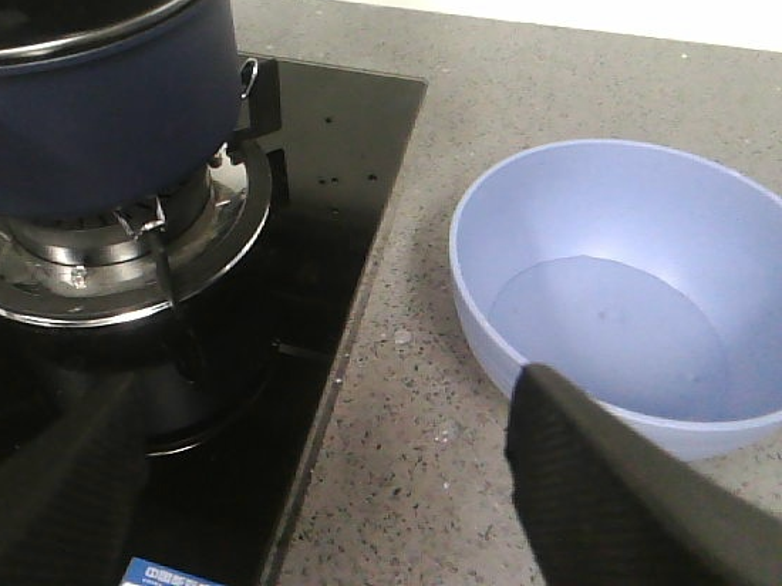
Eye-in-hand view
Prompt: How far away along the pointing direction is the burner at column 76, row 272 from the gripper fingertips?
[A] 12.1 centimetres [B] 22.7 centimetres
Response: B

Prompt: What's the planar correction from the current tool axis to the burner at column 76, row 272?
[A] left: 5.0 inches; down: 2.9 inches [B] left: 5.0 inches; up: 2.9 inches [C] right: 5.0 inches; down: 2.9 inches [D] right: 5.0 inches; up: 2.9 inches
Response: A

